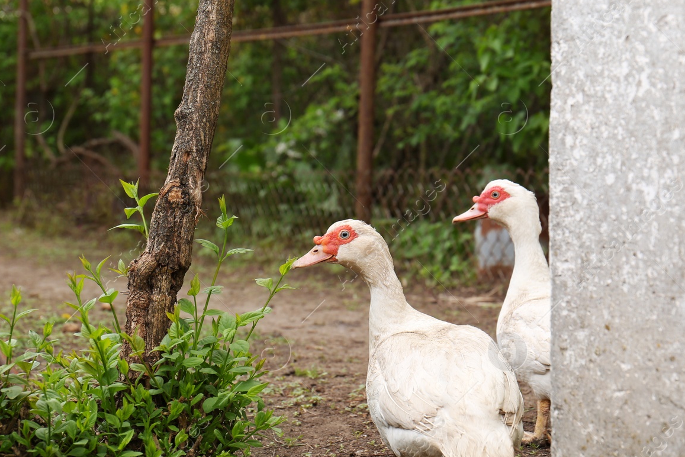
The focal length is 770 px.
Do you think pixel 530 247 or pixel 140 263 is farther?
pixel 530 247

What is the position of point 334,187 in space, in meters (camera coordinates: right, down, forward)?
(-0.07, -0.39, 7.51)

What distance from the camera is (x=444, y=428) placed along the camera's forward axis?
2.32 metres

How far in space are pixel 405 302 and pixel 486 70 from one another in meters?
4.20

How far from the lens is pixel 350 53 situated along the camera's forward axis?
9573mm

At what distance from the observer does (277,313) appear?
583 cm

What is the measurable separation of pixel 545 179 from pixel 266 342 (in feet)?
9.57

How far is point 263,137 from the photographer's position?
10.5 m

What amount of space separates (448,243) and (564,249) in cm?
486

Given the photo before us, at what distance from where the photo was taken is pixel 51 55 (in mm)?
10632

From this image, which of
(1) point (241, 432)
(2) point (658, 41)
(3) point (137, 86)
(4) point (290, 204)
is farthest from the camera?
(3) point (137, 86)

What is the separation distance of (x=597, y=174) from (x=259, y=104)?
9.33m

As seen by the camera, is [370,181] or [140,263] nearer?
[140,263]

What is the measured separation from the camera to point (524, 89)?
645 centimetres

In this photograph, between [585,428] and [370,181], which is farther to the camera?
[370,181]

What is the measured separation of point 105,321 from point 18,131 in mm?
6297

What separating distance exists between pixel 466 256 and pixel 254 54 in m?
5.26

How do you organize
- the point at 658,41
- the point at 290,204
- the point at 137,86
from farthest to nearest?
the point at 137,86 > the point at 290,204 > the point at 658,41

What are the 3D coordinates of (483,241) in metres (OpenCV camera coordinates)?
(1.19, 0.11, 6.44)

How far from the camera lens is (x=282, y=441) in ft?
10.3

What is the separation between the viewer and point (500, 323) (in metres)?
3.28

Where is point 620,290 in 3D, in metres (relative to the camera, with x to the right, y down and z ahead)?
(0.67, 0.15, 1.84)

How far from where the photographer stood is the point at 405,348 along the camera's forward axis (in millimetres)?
2665
